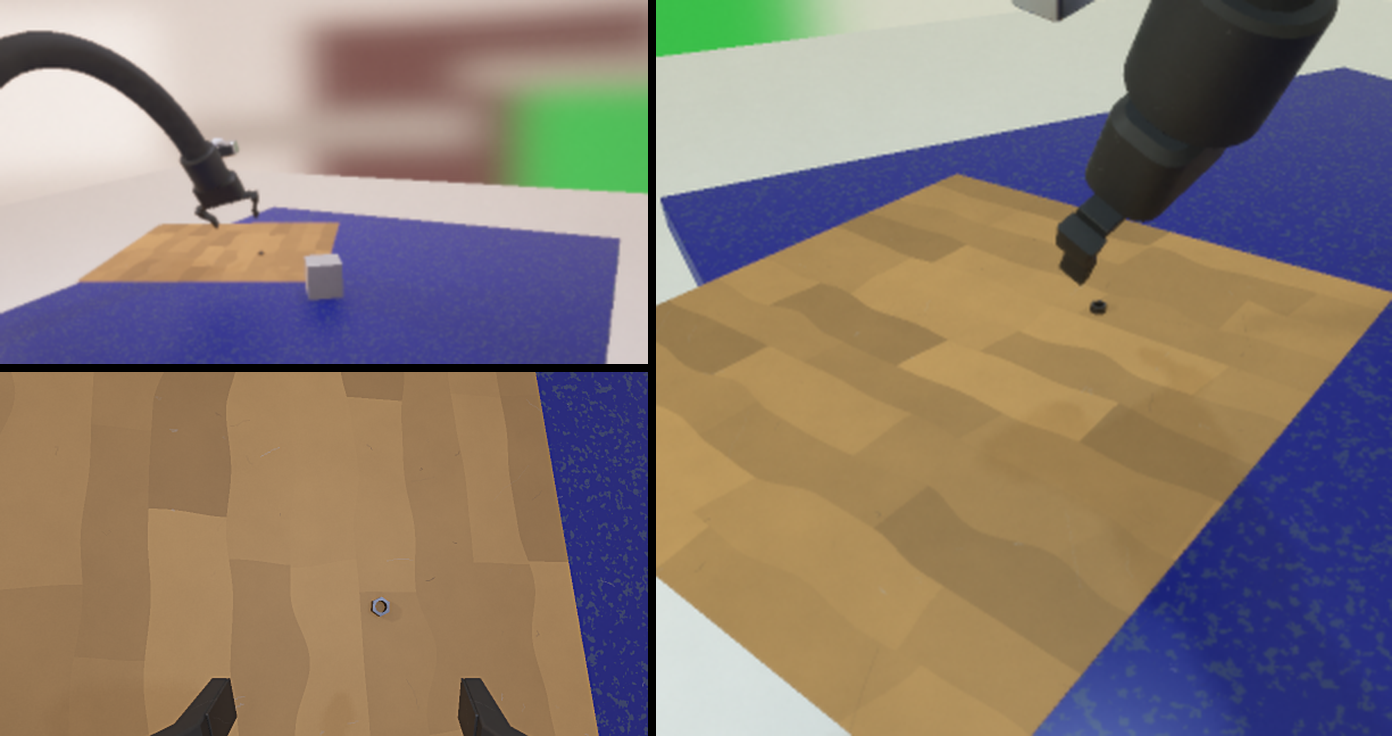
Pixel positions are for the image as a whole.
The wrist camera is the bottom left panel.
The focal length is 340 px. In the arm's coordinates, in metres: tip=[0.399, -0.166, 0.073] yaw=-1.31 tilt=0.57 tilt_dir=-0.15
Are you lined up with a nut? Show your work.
Nut: pixel (386, 607)
Going straight down, the gripper lands at: (321, 670)
Offset right in the picture ≈ 0.036 m
Offset up in the picture ≈ 0.035 m
Picture right, in the arm's axes = (cos(yaw), sin(yaw)) = (cos(-1.31), sin(-1.31)) = (0.258, -0.966)
Picture up, in the arm's axes = (-sin(yaw), cos(yaw)) = (0.966, 0.258)
Move = offset right * picture right + offset up * picture up = 0.036 * (0.258, -0.966) + 0.035 * (0.966, 0.258) = (0.043, -0.026) m
Goal = tip + move = (0.399, -0.166) + (0.043, -0.026) = (0.442, -0.192) m
Distance to move = sqrt(0.043^2 + (-0.026)^2) = 0.050 m
Lined up (within 0.02 m)? 0.050 >= 0.02, so no
